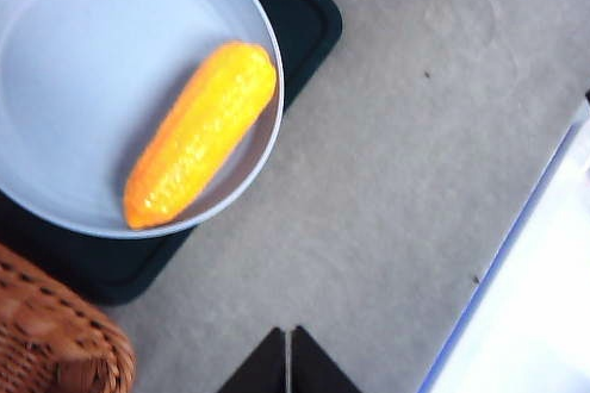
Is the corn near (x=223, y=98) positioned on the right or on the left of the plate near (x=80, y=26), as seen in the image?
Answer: Right
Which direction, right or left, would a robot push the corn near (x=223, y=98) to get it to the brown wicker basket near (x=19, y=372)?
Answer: Left
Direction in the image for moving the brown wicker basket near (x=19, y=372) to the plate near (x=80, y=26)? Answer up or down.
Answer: Up
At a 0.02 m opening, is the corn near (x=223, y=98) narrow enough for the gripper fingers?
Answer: No
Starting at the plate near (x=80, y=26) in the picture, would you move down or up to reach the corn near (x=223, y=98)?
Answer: Down
